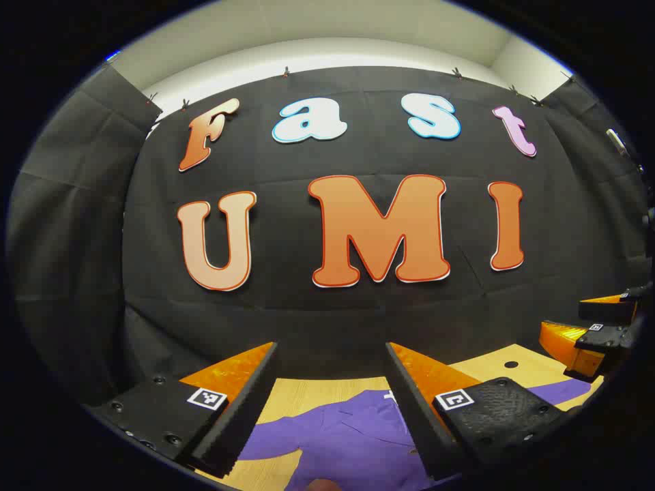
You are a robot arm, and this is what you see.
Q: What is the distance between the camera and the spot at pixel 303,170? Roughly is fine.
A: 60 cm or so.
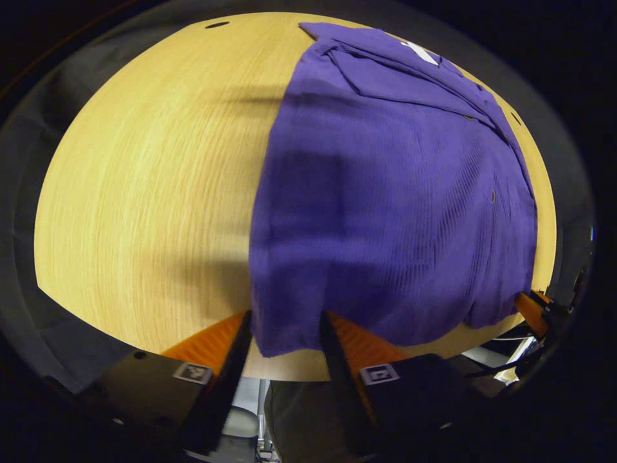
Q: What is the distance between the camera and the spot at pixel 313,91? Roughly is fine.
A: 14 cm or so.
